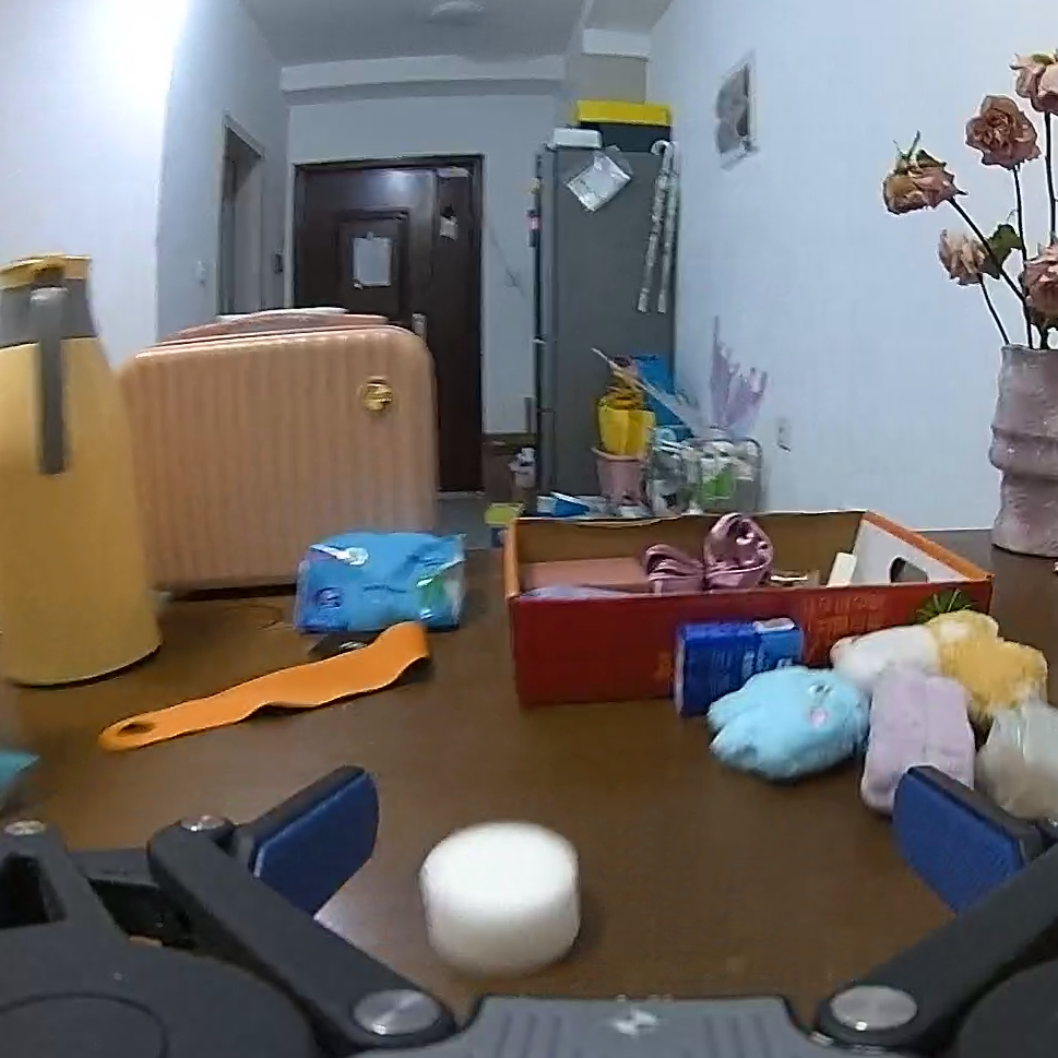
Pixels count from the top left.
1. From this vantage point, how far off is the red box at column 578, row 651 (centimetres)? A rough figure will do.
Approx. 48 cm
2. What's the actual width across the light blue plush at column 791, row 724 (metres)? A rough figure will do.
Approx. 0.08 m
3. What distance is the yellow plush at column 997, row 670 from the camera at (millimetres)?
Approx. 432 mm
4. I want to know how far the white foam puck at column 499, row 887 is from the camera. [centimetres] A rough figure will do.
Approx. 27 cm
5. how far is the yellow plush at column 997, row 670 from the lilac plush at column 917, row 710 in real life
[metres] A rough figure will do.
Approx. 0.08 m
